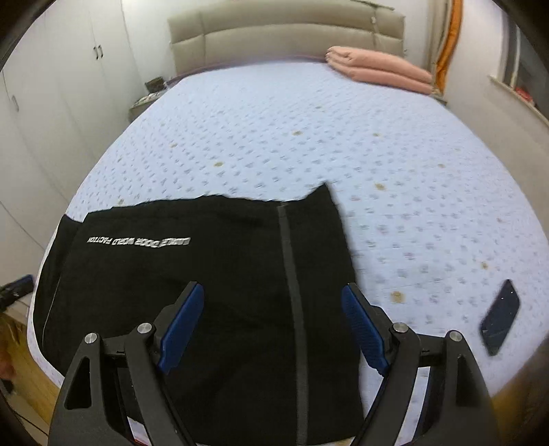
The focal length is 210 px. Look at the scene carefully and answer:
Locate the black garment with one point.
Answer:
(212, 273)

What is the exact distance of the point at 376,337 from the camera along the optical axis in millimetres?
68

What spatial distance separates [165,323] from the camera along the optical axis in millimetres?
73

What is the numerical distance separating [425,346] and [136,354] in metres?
0.108

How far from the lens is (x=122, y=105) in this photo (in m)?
0.994

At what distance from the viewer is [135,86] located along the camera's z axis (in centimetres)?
102.4

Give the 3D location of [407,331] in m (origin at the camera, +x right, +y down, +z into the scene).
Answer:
(0.054, 0.041, 0.065)

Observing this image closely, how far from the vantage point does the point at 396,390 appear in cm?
4.1

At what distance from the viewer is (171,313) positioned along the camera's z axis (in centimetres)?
8.0

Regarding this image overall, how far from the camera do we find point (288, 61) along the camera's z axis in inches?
33.49

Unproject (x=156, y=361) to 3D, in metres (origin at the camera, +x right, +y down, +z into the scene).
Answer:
(-0.041, 0.046, 0.055)

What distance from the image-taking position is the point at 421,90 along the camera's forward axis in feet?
1.864
